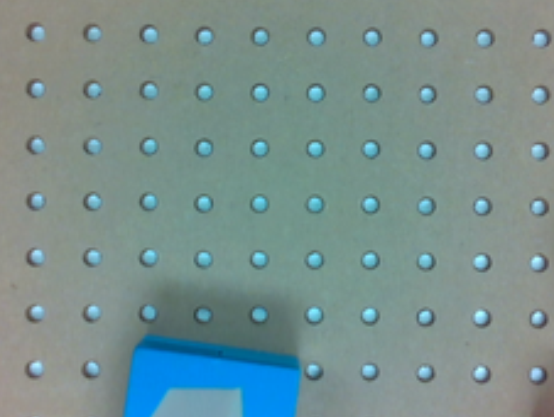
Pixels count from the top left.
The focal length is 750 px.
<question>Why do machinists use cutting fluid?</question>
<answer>It cools and lubricates the cutting tool and the workpiece.</answer>
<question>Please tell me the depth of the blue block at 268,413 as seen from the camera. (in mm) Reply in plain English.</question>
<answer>The blue block at 268,413 lies at roughly 314 mm from the camera.</answer>
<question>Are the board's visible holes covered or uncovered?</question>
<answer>Mostly uncovered.</answer>
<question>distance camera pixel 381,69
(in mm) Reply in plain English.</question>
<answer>Pixel 381,69 sits 341 mm from the camera.</answer>
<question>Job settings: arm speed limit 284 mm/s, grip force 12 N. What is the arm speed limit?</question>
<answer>284 mm/s.</answer>
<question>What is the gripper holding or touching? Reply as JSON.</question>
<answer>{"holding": null, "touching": null, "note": "no gripper contact can be seen"}</answer>
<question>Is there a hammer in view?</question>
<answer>No, there isn't.</answer>
